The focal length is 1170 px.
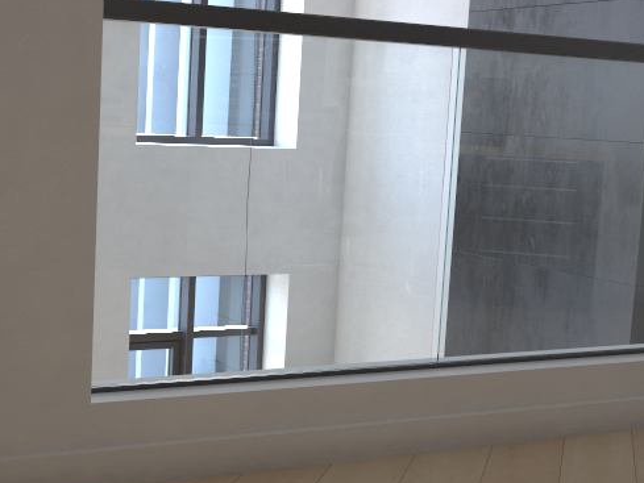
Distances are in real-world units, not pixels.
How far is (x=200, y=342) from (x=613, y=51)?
1.45m

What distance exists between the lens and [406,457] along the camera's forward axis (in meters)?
3.02

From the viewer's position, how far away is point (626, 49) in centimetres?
338

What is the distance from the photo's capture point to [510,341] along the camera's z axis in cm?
332

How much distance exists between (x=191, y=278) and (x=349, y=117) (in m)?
0.58

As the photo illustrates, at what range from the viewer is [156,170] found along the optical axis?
106 inches

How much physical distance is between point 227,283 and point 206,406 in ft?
0.99

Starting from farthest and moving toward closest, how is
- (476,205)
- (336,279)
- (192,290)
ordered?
(476,205), (336,279), (192,290)

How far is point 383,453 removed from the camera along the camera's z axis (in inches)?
118

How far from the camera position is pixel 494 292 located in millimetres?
3264

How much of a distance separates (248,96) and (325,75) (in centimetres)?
22

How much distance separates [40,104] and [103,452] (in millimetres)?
785

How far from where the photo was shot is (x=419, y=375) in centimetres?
307

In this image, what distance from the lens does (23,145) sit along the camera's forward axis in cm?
241

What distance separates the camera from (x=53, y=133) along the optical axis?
2445mm

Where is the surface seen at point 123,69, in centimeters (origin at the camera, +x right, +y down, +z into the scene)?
(-45, -39, 261)

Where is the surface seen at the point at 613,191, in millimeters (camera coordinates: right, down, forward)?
(829, -142, 3450)

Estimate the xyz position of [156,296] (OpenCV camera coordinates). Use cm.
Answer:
(-39, 13, 272)

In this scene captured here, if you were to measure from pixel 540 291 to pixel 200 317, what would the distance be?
3.49 ft

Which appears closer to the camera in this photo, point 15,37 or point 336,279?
point 15,37

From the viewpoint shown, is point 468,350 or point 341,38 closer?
point 341,38

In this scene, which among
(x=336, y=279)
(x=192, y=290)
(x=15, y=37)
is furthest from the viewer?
(x=336, y=279)

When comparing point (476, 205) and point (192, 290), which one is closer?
point (192, 290)
